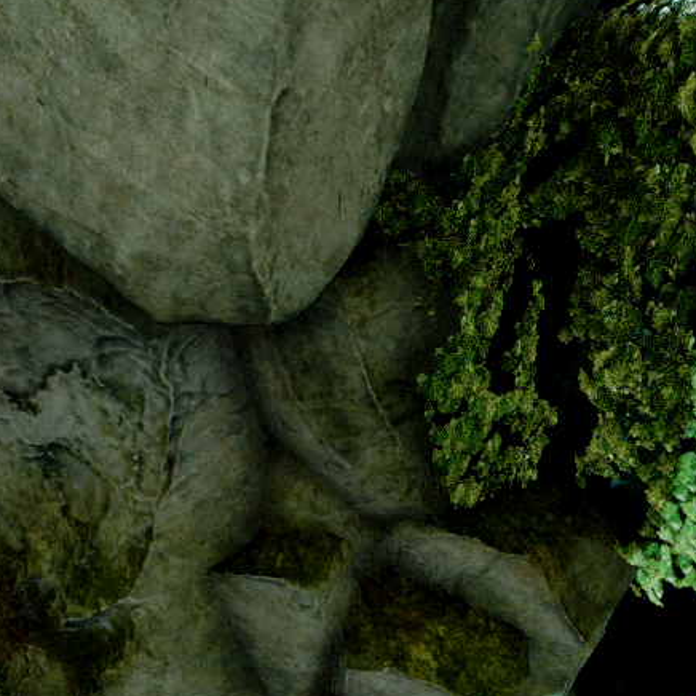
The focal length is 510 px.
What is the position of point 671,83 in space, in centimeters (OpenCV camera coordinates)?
(201, -164, 365)

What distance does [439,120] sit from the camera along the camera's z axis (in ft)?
13.2

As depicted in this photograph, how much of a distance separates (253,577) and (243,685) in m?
1.62

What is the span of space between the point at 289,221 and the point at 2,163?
167 centimetres

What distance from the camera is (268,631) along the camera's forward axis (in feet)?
16.1

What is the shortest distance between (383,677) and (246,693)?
1729mm

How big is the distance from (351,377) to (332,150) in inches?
74.8

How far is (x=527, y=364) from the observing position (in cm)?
538

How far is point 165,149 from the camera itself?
2699 millimetres

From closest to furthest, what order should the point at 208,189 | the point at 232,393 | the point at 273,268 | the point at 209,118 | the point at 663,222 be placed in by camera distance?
the point at 209,118 < the point at 208,189 < the point at 273,268 < the point at 663,222 < the point at 232,393

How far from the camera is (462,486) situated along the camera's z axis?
4.83m

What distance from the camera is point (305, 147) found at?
2.91m

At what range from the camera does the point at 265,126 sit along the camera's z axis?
2658mm

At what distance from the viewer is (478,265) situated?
493cm

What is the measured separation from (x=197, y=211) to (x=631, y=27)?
10.2ft

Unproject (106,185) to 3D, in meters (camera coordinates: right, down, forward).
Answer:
(-1.37, -0.90, 2.86)

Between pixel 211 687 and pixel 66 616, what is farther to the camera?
pixel 211 687

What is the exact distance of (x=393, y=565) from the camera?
5.21 m

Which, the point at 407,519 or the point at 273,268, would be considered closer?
the point at 273,268

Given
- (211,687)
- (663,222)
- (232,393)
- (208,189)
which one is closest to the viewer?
(208,189)

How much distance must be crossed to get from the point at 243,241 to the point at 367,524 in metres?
3.13

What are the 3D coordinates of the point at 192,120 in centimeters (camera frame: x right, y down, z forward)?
(-79, -112, 260)

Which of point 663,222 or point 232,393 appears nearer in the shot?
point 663,222
